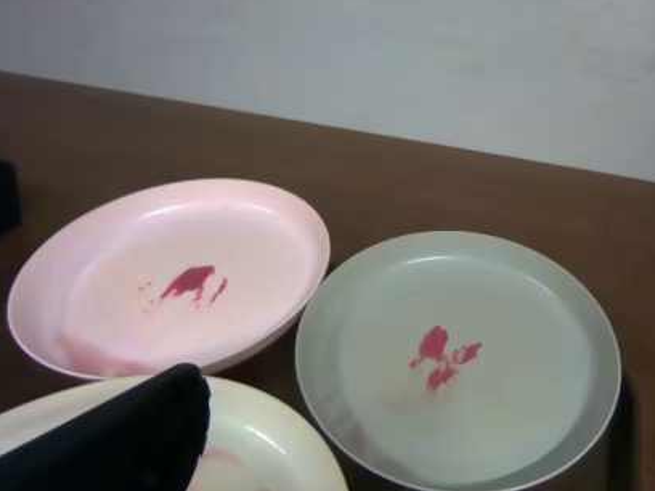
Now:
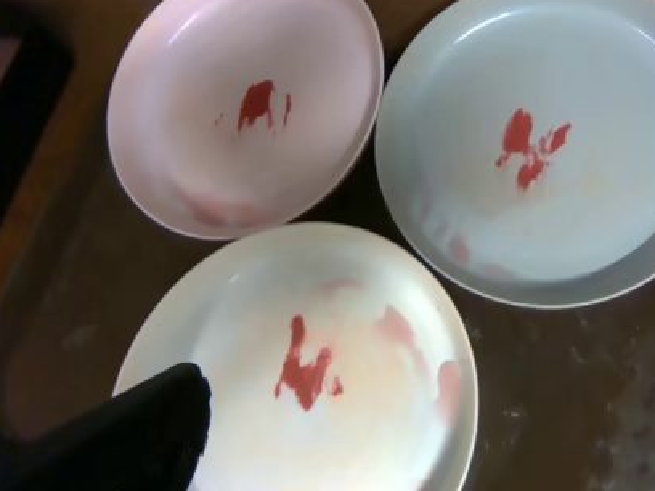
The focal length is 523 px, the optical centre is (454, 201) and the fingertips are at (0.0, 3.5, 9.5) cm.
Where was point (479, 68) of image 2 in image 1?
[407, 291]
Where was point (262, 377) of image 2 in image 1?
out of view
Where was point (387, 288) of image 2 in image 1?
[270, 464]
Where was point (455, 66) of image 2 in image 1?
[386, 286]
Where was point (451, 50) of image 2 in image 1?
[386, 273]
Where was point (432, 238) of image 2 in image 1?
[333, 422]
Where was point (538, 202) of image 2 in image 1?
[445, 404]
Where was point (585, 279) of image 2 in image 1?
[480, 486]
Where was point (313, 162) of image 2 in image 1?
[229, 335]
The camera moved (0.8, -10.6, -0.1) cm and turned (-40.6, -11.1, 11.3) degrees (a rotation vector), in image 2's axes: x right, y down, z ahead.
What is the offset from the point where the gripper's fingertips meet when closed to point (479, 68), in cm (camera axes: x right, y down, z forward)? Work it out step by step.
Same point in image 1: (407, 291)
Lens distortion: small
Corrected for the turn = (407, 291) rotated by (40.6, 11.1, -11.3) degrees = (493, -112)
Parallax in y = -112 - 68 = -180 px
Pixels from centre = -112 - 201 = -313 px
Depth = (focal length * move down - pixels from centre * move ahead) / parallax = (523 * (-10.6) - (-313) * (-0.1)) / (-180) = (-5543.8 - 31.3) / (-180) = -5575.1 / (-180) = 31.0 cm
Right of the camera = (x - centre x) * depth / focal length = (479 - 454) * 31.0 / 523 = 1.5 cm
Down from the camera = (y - centre y) * depth / focal length = (68 - 201) * 31.0 / 523 = -7.9 cm
Offset = (right, down, depth) - fingertips = (1.5, -7.9, 31.0) - (0.0, 3.5, 9.5) = (1.5, -11.4, 21.5) cm
Is that point where the fingertips would close? no
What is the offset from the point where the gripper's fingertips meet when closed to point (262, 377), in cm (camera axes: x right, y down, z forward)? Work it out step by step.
Same point in image 1: out of view, so can't triangulate
Depth by eye: about 27.9 cm
Right of the camera = (x - centre x) * depth / focal length = (262 - 454) * 27.9 / 523 = -10.2 cm
Down from the camera = (y - centre y) * depth / focal length = (377 - 201) * 27.9 / 523 = 9.4 cm
Offset = (right, down, depth) - fingertips = (-10.2, 9.4, 27.9) - (0.0, 3.5, 9.5) = (-10.2, 5.9, 18.4) cm
Is that point where the fingertips would close? no
